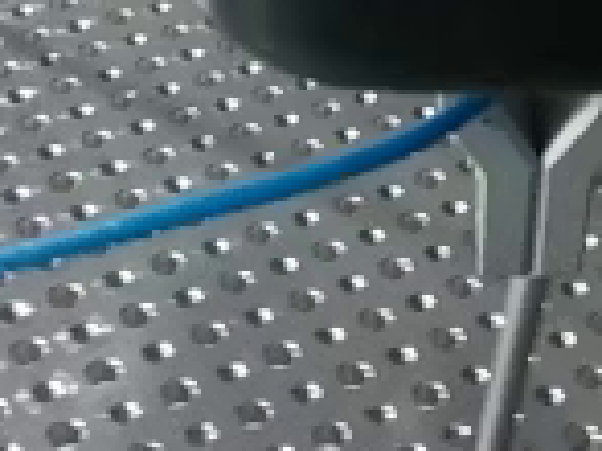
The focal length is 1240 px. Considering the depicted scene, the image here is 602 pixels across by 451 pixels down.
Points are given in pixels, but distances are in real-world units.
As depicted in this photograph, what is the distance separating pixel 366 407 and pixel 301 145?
0.104 meters

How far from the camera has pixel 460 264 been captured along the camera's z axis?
353 mm

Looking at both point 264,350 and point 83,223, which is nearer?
point 264,350

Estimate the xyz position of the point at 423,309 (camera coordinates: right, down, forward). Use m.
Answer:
(0.034, 0.023, 0.346)

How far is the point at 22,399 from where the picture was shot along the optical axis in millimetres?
317

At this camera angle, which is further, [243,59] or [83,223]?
[243,59]

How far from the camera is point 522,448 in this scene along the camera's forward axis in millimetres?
309

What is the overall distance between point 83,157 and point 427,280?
0.364 ft

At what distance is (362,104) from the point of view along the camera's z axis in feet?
1.321

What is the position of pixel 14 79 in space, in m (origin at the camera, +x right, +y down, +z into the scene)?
(-0.090, -0.046, 0.406)

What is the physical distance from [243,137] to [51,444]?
12.1 centimetres

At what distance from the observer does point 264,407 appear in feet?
1.043

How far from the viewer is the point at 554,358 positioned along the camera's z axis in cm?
33.0

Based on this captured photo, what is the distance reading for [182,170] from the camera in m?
0.378

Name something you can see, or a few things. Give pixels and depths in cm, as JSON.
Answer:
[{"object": "thin post", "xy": [497, 387], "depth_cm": 27.4}]

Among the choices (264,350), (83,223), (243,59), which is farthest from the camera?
(243,59)

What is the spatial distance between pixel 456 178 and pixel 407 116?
0.102 ft

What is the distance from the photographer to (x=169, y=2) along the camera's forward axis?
44.0 cm
